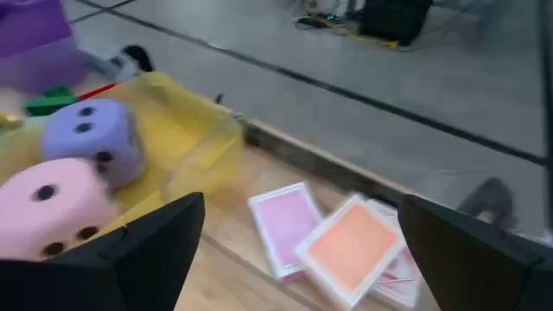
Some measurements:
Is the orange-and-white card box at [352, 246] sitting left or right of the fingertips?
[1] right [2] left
1
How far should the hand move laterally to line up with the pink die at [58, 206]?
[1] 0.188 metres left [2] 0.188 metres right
1
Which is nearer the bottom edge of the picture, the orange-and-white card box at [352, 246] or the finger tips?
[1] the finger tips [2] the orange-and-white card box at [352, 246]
2
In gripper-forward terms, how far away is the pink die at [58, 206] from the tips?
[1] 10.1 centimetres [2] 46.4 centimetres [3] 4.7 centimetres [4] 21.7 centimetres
1
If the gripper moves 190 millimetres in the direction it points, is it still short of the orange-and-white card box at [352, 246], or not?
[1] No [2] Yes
1
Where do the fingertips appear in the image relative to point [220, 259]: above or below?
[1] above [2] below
1
